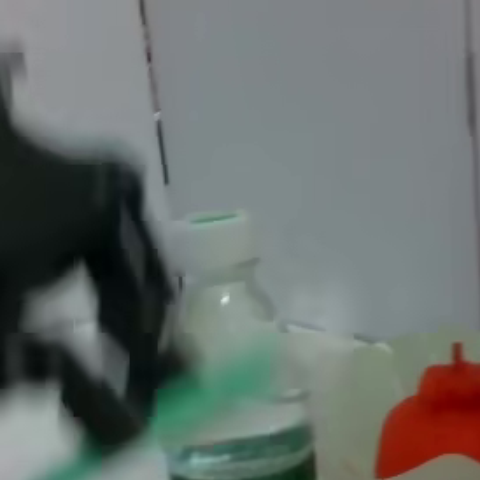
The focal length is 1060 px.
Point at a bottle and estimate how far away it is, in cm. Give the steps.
Location: (242, 472)
Edges: (167, 450), (310, 431)
Size in pixels = √((310 - 167)² + (450 - 431)²) = 144 px
Physical size ≈ 5.7 cm
Distance from the camera = focal length × physical size / size in pixels = 1060 × 5.7 / 144 = 42.0 cm
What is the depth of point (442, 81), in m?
0.709
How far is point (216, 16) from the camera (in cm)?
90.5
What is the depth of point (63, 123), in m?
0.979
